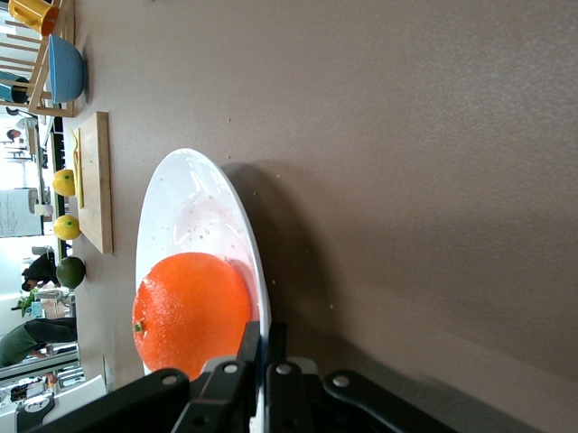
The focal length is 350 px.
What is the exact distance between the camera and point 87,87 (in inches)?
29.12

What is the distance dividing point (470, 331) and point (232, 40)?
0.217m

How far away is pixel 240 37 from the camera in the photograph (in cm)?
22.2

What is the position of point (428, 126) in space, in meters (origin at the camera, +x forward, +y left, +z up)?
(0.123, -0.049, 0.032)

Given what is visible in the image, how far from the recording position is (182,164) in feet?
0.716

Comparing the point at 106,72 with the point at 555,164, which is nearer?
the point at 555,164

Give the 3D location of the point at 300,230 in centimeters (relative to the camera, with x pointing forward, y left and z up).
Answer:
(18.4, -0.5, -0.7)

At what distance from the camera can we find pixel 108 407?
0.320 ft

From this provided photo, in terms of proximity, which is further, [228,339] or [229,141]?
[229,141]

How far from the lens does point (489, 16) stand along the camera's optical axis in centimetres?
10.5

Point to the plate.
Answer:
[194,207]

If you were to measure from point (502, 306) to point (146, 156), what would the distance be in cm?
39.1

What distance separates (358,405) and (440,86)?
106 mm

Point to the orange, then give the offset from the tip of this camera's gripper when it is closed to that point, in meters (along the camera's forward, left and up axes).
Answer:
(191, 311), offset (0.002, 0.037, 0.015)

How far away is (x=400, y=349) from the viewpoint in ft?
0.454

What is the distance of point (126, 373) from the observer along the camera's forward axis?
1.904 ft

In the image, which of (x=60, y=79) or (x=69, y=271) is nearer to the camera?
(x=60, y=79)

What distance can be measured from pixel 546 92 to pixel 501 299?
0.061 metres

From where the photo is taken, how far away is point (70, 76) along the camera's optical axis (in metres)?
0.696
